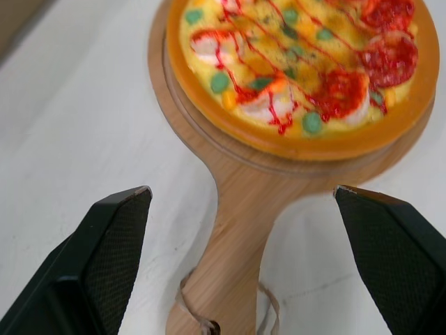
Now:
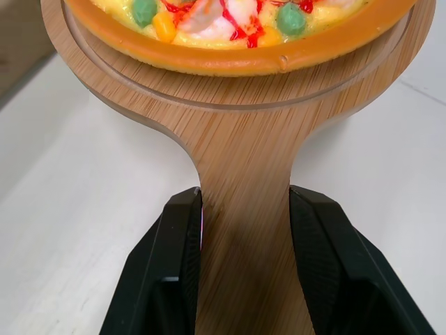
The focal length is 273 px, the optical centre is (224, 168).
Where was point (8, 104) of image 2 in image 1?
[52, 10]
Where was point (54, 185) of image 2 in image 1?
[104, 80]
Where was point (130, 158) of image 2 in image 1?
hidden
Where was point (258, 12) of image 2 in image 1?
moved
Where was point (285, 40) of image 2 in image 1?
moved
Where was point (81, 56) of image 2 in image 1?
moved
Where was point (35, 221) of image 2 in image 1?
[91, 112]
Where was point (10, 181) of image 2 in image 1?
[64, 78]
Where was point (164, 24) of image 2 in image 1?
moved
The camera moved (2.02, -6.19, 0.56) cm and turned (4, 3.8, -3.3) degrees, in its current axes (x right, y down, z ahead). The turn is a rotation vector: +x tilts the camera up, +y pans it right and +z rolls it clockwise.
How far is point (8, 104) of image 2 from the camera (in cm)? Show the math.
Match in image 1: (52, 10)
Lens distortion: small
Corrected for the turn = (52, 10) rotated by (-4, -3.8, 3.3) degrees = (42, 18)
Disparity in y = 18 − 104 = -86 px
Pixels from centre = 18 − 168 = -150 px
Depth = (focal length × move down − pixels from centre × move ahead) ÷ disparity = (273 × (-6.19) − (-150) × 0.56) ÷ (-86) = (-1689.87 − (-84)) ÷ (-86) = -1605.87 ÷ (-86) = 18.7 cm
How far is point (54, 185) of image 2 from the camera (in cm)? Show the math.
Match in image 1: (104, 80)
Lens distortion: small
Corrected for the turn = (104, 80) rotated by (-4, -3.8, 3.3) degrees = (89, 91)
Disparity in y = 91 − 185 = -94 px
Pixels from centre = 91 − 168 = -77 px
Depth = (focal length × move down − pixels from centre × move ahead) ÷ disparity = (273 × (-6.19) − (-77) × 0.56) ÷ (-94) = (-1689.87 − (-43.12)) ÷ (-94) = -1646.75 ÷ (-94) = 17.5 cm
